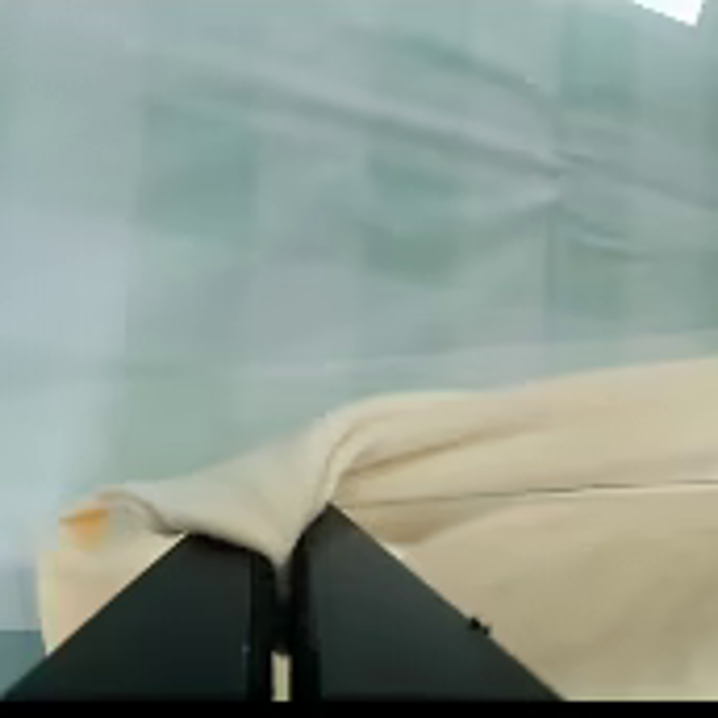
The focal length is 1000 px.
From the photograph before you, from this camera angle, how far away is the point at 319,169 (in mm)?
326

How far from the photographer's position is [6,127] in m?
0.28

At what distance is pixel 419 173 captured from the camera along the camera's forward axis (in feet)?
1.13

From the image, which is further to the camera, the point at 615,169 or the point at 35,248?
the point at 615,169

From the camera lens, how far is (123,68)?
0.29 metres

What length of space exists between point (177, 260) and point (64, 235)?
3.4 cm

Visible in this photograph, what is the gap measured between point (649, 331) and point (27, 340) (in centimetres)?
23.6

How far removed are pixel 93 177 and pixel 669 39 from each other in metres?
0.24

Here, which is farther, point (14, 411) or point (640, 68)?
point (640, 68)

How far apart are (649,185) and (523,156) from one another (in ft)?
0.20

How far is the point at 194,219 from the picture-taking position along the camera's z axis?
0.996ft

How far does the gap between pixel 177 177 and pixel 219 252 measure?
26 mm

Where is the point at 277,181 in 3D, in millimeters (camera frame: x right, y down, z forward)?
(-26, -56, 318)

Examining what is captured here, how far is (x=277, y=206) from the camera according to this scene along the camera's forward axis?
0.32m

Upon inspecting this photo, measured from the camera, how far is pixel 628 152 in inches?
15.50

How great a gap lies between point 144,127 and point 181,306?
5.5cm

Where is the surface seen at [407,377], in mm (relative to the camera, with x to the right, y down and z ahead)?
(16, 6, 338)

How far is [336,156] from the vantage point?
0.33 m

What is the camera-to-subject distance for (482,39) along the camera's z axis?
36.2 cm

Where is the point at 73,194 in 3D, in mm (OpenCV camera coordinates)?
(-82, -48, 285)

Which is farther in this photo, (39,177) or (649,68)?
(649,68)
